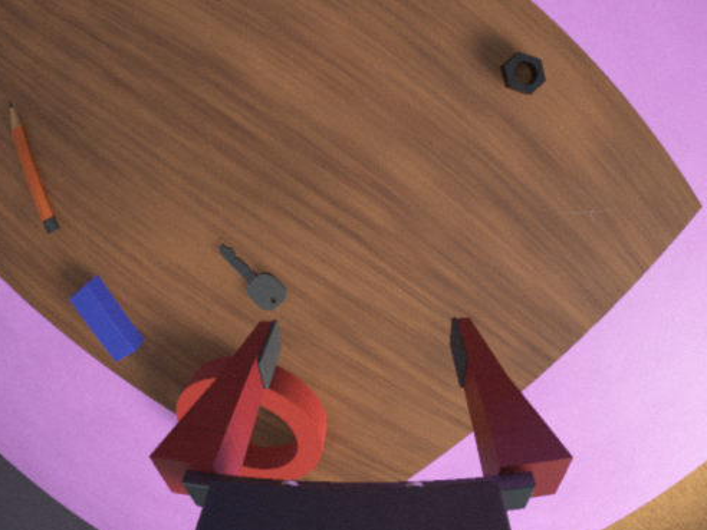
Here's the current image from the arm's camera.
Checking: how far is the block at column 107, row 319 from the nut at column 533, row 71? Answer in mm. Return JSON.
Answer: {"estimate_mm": 300}
Which sits closer to the camera, the nut at column 533, row 71 or the pencil at column 32, row 173, in this frame? Return JSON.
Answer: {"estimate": "nut"}
Which is nearest the camera out of pixel column 502, row 15 and the key at column 257, row 283? Return JSON.
Answer: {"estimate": "pixel column 502, row 15"}
Find the depth of pixel column 89, row 303. Answer in mm. Return JSON.
Answer: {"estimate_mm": 237}
How much more remote from the camera is pixel column 45, row 364 than pixel column 464, row 78? Answer in mm. Return JSON.
Answer: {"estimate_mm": 116}
More than 100 millimeters between the camera and the block at column 107, row 319? Return JSON.
Answer: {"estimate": true}
Which is more close to camera, pixel column 270, row 129 or pixel column 604, row 375? Return JSON.
Answer: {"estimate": "pixel column 270, row 129"}
Estimate, in the real 3D scene, the distance from the key at column 257, row 283 to the pencil at column 32, row 173. Answer in mm. Return JSON.
Answer: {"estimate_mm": 184}
